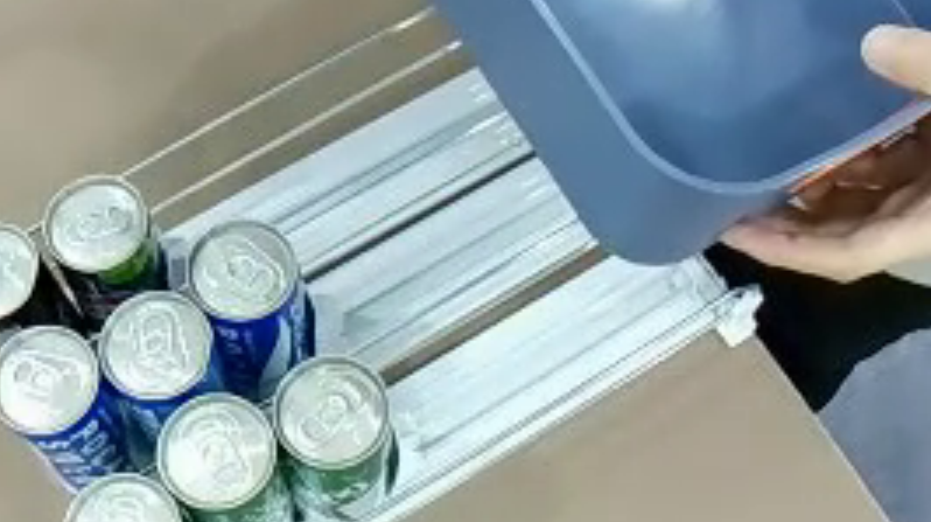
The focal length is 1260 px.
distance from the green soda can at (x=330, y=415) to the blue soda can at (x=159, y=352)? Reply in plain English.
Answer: A straight line from the green soda can at (x=330, y=415) to the blue soda can at (x=159, y=352) would be 8.2 centimeters long.
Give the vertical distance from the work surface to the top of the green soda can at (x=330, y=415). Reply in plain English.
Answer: Measured up from the work surface, the highest point of the green soda can at (x=330, y=415) is at 14.2 centimeters.
